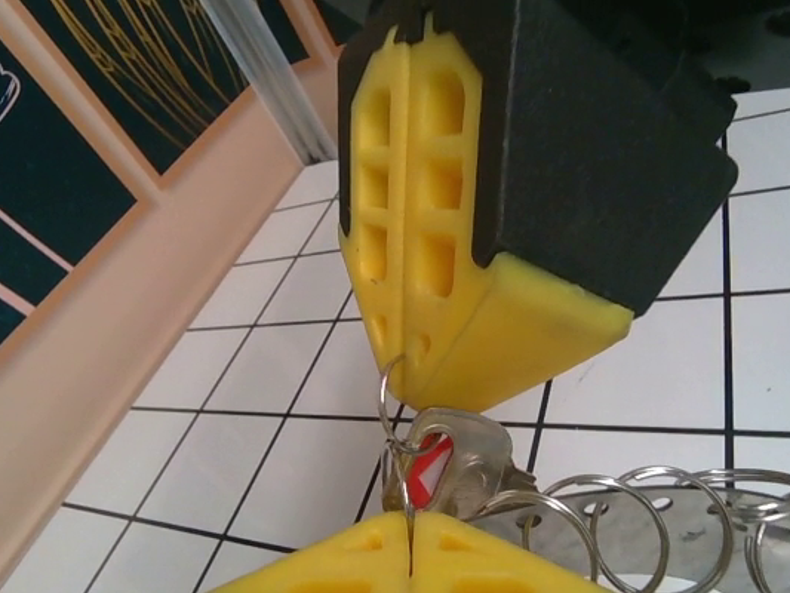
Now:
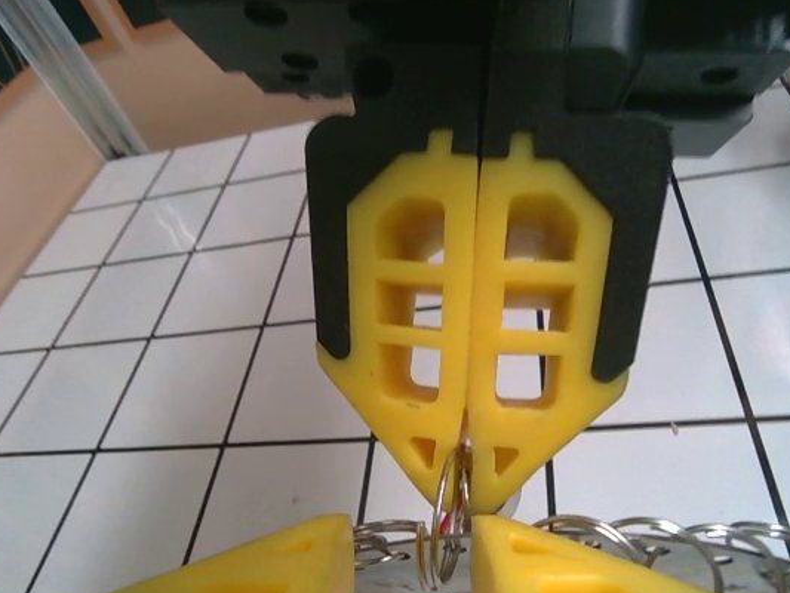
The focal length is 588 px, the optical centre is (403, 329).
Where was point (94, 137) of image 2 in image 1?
[296, 145]
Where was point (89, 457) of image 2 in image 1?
[281, 420]
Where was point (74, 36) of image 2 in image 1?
[287, 57]
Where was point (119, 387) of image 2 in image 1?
[308, 362]
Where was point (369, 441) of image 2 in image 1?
[534, 427]
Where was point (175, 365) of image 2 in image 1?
[356, 346]
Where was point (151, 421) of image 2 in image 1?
[334, 394]
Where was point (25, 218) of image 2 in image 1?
[238, 216]
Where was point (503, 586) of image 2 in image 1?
on the gripper
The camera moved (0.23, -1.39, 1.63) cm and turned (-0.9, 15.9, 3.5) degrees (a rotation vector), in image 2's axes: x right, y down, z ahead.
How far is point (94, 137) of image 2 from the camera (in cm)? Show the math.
In image 1: (296, 145)
Lens distortion: small
With the camera's turn undone = (296, 145) rotated by (0.9, -15.9, -3.5) degrees = (99, 129)
Shift in y = 129 − 137 = -8 px, too small to triangulate
Estimated depth ≈ 73.8 cm
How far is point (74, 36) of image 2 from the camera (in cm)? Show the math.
In image 1: (287, 57)
Lens distortion: small
With the camera's turn undone = (287, 57) rotated by (0.9, -15.9, -3.5) degrees = (81, 30)
Shift in x = 81 − 74 = 7 px, too small to triangulate
Estimated depth ≈ 67.0 cm
